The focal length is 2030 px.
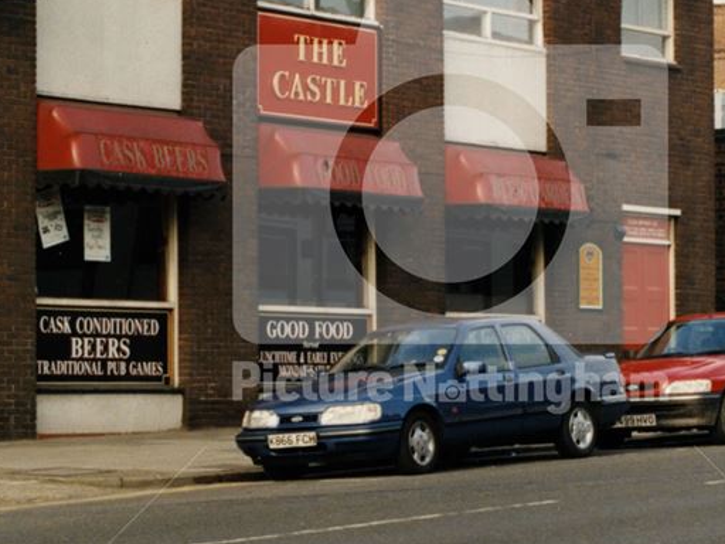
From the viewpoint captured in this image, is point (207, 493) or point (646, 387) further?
point (646, 387)

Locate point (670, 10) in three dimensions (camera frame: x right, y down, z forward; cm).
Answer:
(512, -434, 3343)

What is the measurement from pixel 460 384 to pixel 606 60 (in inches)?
510

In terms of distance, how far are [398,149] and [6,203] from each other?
6.30m

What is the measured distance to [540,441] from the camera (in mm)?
21654

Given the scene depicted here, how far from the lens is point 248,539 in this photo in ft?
46.0

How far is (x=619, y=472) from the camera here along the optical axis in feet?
63.0

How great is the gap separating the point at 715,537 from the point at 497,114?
17153mm

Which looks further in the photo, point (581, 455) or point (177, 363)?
point (177, 363)

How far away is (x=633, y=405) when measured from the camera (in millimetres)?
22877

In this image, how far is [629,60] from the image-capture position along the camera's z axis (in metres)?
32.3

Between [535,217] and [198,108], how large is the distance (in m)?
6.26

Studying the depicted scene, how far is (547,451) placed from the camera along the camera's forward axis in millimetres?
23015

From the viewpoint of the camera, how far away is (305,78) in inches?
1067

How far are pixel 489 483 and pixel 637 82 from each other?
50.7ft

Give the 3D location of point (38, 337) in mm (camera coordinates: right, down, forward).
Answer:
(-3838, 778, 24308)

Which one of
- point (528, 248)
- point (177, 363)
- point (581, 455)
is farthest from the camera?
point (528, 248)

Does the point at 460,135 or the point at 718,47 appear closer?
the point at 460,135

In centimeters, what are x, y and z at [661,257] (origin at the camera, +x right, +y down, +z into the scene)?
(490, -24, 3302)

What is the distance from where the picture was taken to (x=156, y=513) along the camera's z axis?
1618cm

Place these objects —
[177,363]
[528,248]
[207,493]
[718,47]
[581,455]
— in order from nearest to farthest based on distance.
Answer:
[207,493] < [581,455] < [177,363] < [528,248] < [718,47]

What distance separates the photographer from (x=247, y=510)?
53.1 ft

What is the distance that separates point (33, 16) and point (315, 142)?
440 cm
